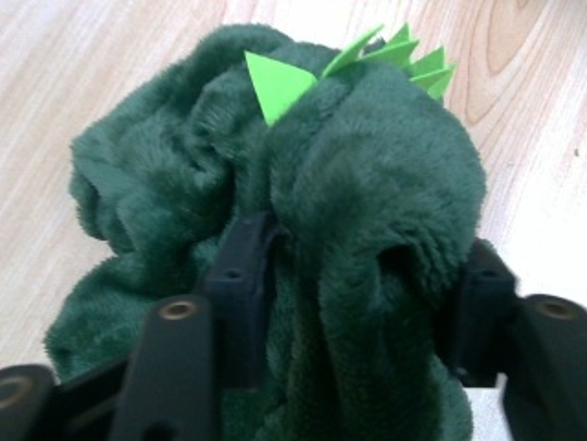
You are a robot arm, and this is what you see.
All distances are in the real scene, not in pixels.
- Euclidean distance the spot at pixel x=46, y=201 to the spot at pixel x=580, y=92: 10.1 in.
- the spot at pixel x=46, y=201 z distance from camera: 7.0 in.
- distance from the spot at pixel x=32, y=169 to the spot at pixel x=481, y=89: 8.3 in.
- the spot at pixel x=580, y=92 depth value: 7.4 in.
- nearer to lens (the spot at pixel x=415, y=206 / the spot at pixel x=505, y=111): The spot at pixel x=415, y=206.
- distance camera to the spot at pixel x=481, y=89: 7.4 in.
